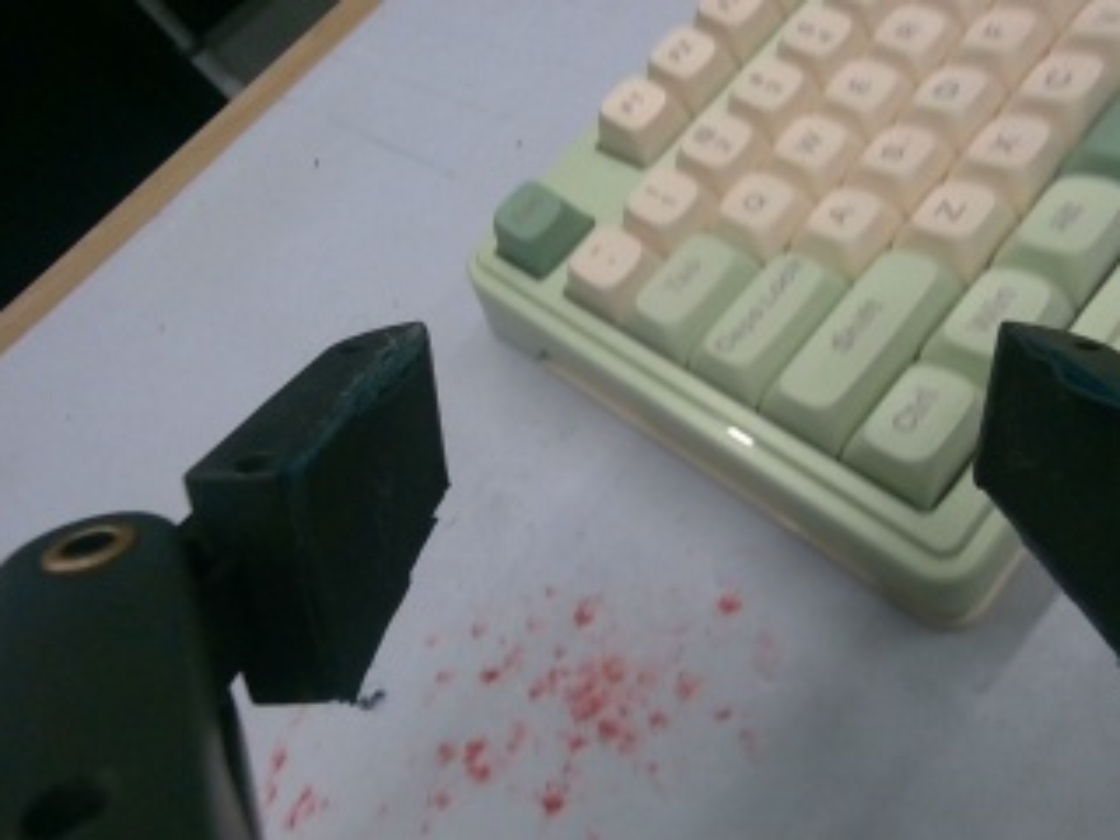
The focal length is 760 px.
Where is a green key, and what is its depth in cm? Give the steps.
Position in the image: (540, 225)
Edge pixels: (507, 261), (559, 200)
Span in the image = sqrt((559 - 507)**2 + (261 - 200)**2) = 80 px
Actual span ~ 1.9 cm
Depth = focal length * actual span / span in the image = 760 * 1.9 / 80 = 18.1 cm
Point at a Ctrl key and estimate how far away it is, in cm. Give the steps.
Position in the image: (911, 446)
Edge pixels: (884, 485), (959, 379)
Span in the image = sqrt((959 - 884)**2 + (485 - 379)**2) = 130 px
Actual span ~ 2.2 cm
Depth = focal length * actual span / span in the image = 760 * 2.2 / 130 = 12.9 cm
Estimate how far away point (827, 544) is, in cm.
14.4
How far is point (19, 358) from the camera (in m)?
0.32
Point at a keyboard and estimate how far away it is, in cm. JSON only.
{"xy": [876, 176], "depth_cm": 15.5}
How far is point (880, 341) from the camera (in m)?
0.14
